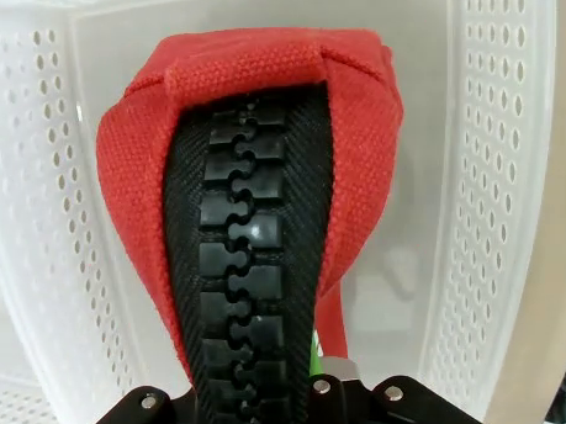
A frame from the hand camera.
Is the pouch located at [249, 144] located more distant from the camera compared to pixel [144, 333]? no
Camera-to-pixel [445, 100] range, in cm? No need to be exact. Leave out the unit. 20
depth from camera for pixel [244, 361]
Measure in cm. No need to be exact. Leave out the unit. 7
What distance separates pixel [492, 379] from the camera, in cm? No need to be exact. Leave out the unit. 17
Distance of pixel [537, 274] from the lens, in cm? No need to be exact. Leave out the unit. 23
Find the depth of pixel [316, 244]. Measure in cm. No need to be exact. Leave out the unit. 7
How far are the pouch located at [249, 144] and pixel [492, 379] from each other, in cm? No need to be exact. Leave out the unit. 16
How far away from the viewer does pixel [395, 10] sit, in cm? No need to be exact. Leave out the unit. 18
